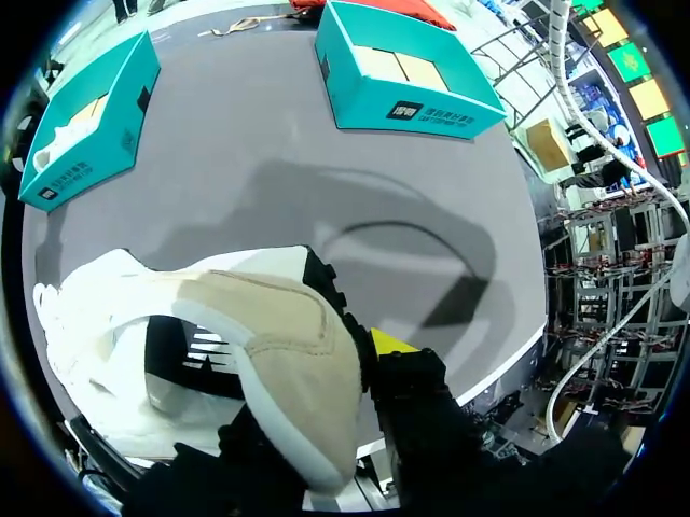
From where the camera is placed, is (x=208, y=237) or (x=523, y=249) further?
(x=523, y=249)

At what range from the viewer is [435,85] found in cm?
47.6

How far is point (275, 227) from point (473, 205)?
41.9 cm

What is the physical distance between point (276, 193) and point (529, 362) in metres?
2.622

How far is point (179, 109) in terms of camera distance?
0.951 feet

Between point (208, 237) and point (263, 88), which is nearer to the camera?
point (208, 237)

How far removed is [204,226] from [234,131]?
0.564 feet

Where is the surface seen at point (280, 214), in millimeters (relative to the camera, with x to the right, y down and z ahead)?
(-105, -50, 336)

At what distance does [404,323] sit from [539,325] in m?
0.586

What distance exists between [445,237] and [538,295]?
47.2 cm

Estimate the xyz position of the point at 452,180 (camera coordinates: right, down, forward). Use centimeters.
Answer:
(22.2, -14.7, 44.7)

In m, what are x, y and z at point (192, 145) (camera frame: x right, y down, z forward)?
(-0.273, -0.177, 0.298)

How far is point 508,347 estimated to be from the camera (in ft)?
1.555

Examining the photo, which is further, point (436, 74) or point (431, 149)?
point (436, 74)

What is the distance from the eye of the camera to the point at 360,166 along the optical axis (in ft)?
1.261

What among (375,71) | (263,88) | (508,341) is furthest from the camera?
(508,341)

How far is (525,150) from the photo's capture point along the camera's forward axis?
193.2cm

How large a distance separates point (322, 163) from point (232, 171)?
5.97 inches

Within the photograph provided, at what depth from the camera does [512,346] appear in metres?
0.481

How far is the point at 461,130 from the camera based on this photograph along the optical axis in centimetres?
43.7

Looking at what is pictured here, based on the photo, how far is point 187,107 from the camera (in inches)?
11.62

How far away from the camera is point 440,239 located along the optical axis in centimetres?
41.9

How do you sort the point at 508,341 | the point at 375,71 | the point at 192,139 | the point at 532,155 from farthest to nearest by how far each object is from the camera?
the point at 532,155, the point at 508,341, the point at 375,71, the point at 192,139
